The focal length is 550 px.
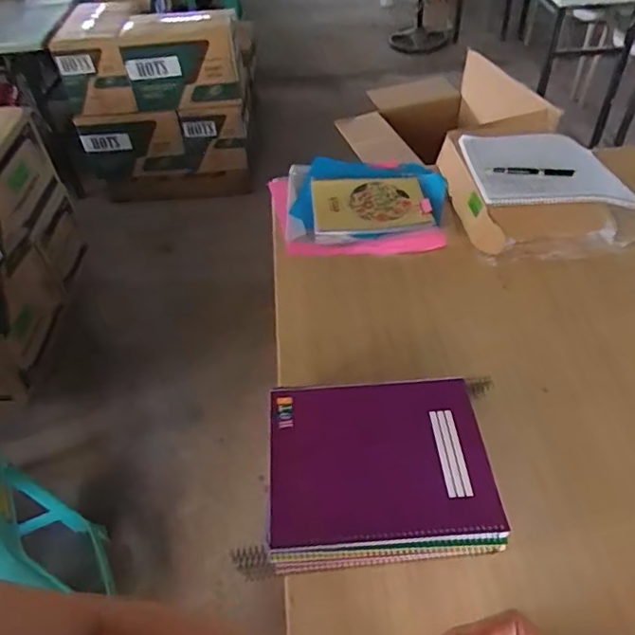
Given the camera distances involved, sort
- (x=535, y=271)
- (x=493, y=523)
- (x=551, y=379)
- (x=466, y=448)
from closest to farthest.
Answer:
(x=493, y=523)
(x=466, y=448)
(x=551, y=379)
(x=535, y=271)

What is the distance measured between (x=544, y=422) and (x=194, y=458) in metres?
1.390

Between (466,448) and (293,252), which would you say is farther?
(293,252)

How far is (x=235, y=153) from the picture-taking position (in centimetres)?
281.0

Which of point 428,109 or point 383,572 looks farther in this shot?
point 428,109

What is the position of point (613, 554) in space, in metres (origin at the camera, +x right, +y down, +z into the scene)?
(0.346, 0.278, 0.639)

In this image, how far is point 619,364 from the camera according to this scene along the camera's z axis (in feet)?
2.567

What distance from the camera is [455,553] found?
24.06 inches

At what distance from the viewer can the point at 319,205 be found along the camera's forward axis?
108.0cm

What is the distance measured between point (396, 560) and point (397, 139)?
1313 mm

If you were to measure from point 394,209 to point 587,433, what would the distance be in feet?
1.787

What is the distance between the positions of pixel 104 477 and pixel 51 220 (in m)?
1.019

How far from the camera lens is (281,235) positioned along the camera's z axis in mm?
1053

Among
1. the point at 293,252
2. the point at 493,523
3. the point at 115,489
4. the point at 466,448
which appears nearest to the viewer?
the point at 493,523

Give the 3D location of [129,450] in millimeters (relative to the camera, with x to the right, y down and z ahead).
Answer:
(-652, 461, 1894)

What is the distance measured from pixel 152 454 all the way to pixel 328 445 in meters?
1.390

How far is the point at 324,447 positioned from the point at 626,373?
1.479ft

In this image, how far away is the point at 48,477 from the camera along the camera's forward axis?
1.856 m

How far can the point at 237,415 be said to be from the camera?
1930 mm

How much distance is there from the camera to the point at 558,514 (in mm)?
668

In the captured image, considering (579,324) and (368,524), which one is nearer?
(368,524)

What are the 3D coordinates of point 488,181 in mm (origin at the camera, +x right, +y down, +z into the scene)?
(311, -247, 993)

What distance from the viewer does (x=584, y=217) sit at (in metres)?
0.952
